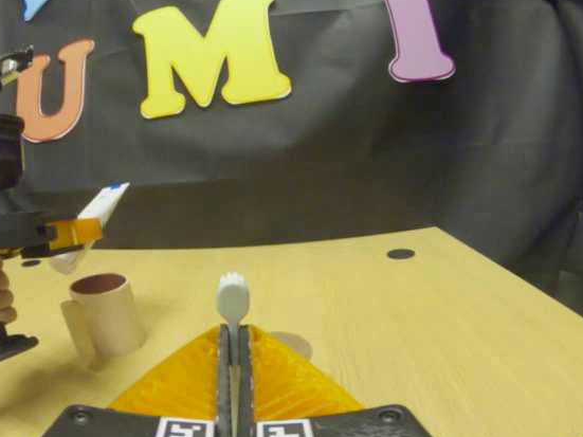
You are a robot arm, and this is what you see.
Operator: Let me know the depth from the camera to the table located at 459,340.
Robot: 32.7 cm.
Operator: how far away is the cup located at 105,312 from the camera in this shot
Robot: 30.4 cm.
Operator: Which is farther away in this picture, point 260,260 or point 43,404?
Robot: Point 260,260.
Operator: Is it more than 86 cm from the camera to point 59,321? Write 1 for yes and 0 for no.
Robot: 0
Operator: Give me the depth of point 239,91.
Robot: 66.2 cm.
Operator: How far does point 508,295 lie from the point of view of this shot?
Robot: 39.2 cm.
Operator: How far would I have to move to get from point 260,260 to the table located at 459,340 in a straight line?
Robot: 40.4 cm.
